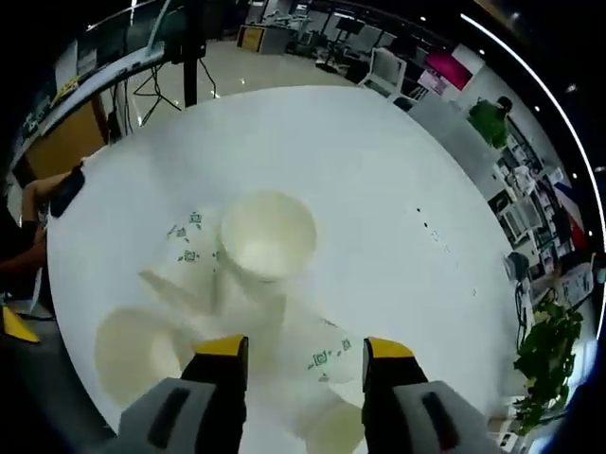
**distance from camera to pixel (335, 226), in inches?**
around 10.6 in

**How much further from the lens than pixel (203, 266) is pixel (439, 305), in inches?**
around 4.9 in

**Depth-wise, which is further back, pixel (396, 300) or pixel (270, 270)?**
pixel (396, 300)

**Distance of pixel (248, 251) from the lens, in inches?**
around 5.4 in

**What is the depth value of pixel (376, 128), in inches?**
around 18.1 in

